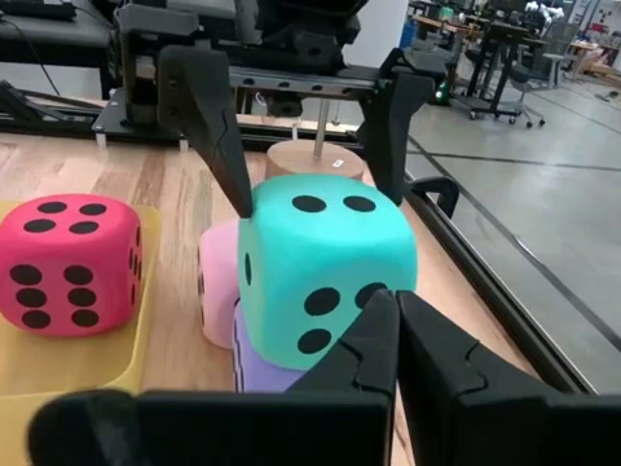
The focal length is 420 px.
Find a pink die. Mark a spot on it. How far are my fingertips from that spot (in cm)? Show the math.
Where the fingertips would meet: pixel (397, 305), depth ≈ 10.9 cm
Pink die: pixel (65, 253), depth ≈ 26.8 cm
Ahead = object depth − fingertip depth = 26.8 − 10.9 = 15.9 cm
Right of the fingertips ≈ -19.8 cm
Down from the fingertips ≈ -0.6 cm
Straight-line distance = √(ahead² + right² + down²) = √(15.9² + (-19.8)² + (-0.6)²) = 25.4 cm
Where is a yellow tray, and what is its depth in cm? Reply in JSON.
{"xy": [8, 368], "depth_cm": 27.5}
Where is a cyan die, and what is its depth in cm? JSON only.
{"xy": [326, 237], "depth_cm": 18.7}
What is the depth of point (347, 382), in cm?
6.0
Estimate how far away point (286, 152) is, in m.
0.598
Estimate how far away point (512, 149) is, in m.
3.838
